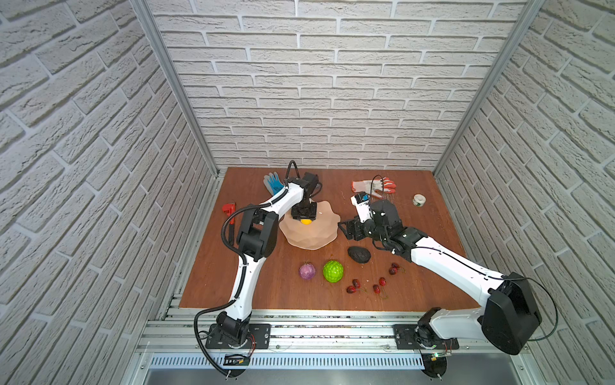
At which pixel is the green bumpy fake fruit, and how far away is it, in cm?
(333, 270), 83.2 cm
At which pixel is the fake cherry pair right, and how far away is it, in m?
(394, 267), 0.896 m
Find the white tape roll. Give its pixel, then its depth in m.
(418, 199), 1.101 m
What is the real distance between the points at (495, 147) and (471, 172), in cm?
15.8
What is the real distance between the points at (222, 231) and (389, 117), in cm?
86.3
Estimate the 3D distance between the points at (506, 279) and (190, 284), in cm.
95.0
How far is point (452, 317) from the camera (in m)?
0.58
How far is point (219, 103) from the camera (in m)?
0.99
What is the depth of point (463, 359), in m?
0.73
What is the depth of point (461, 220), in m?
1.08
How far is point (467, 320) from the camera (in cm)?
53.0
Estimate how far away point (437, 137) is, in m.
1.13
